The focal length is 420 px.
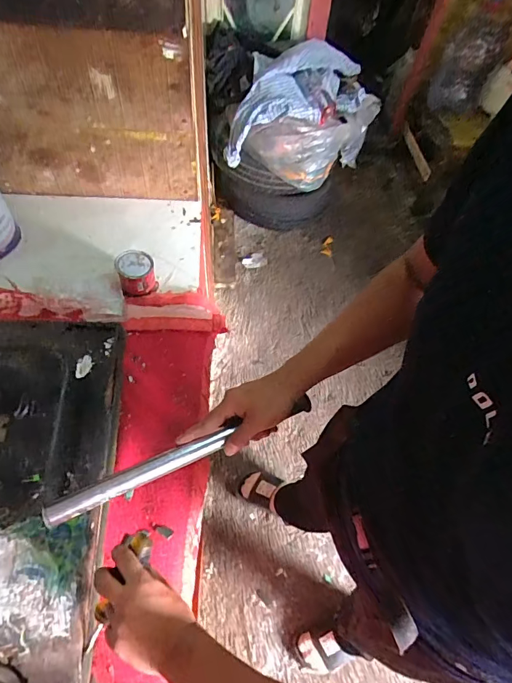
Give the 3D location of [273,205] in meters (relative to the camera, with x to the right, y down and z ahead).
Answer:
(0.077, -0.599, 1.827)

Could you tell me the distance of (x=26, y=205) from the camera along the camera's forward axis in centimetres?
93.3

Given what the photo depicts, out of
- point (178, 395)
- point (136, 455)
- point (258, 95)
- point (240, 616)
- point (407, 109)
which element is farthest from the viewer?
point (407, 109)

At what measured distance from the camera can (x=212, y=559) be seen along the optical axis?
3.945ft

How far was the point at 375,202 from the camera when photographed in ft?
6.60

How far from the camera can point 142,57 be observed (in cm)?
73.6

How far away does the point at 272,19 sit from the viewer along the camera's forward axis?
1.78 meters

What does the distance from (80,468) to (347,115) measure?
1.55 metres

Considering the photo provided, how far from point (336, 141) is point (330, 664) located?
1675mm

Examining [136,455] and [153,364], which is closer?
[136,455]

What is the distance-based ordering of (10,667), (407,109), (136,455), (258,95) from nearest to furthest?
(10,667), (136,455), (258,95), (407,109)

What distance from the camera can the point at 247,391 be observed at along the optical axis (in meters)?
0.51

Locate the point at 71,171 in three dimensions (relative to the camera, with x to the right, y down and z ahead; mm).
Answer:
(-418, -383, 939)

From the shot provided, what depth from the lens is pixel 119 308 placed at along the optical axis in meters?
0.79

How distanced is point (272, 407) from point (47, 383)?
0.39 metres

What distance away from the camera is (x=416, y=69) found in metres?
1.88

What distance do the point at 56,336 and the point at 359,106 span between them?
1.47 metres

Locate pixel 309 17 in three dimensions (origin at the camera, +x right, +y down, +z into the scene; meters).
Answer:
(0.233, -1.420, 1.821)

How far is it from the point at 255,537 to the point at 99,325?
856 millimetres

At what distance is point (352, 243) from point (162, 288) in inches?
51.86

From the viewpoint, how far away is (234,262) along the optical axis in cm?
177.7

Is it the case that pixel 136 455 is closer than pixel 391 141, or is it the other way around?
pixel 136 455

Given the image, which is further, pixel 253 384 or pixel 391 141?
pixel 391 141
